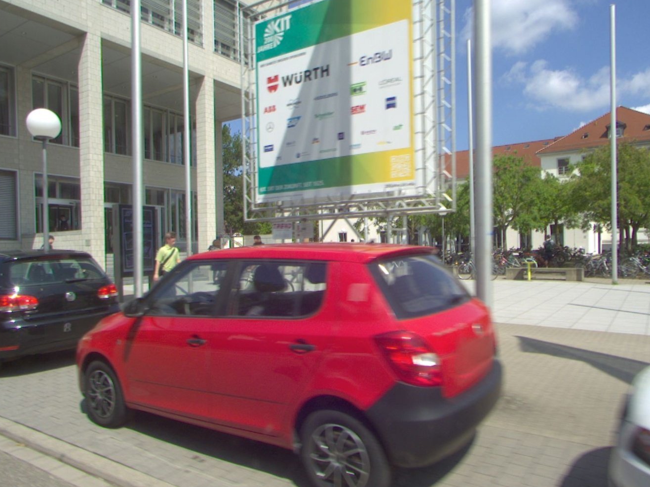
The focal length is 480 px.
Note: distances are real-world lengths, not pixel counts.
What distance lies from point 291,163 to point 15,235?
59.7 feet

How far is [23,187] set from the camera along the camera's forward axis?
2111 centimetres

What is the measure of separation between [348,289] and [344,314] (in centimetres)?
15

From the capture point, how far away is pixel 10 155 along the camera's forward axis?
20739 mm

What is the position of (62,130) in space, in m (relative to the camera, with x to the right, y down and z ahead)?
(-4.99, -2.06, 9.45)

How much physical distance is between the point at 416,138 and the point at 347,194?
1.32 meters

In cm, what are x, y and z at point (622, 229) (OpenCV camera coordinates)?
(1384, -62, 2206)

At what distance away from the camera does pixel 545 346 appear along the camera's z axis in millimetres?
7088

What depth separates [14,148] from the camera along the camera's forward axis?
2089 centimetres

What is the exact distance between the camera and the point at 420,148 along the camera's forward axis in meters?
7.38

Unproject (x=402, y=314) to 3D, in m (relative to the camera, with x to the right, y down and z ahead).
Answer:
(0.45, 0.40, 2.77)

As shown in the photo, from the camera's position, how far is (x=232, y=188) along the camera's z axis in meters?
73.1

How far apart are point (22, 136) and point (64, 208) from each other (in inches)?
149

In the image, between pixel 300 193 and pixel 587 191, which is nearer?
pixel 300 193

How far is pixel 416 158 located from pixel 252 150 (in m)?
3.09

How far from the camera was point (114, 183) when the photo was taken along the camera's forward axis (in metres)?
26.0

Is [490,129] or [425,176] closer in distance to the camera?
[490,129]

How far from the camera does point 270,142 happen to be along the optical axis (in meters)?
8.26

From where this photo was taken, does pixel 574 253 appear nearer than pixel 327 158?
No

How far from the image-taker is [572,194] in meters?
22.6

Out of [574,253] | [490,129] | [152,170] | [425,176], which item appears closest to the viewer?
[490,129]

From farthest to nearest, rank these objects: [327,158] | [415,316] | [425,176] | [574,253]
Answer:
[574,253] → [327,158] → [425,176] → [415,316]

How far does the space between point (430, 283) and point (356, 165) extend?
377cm
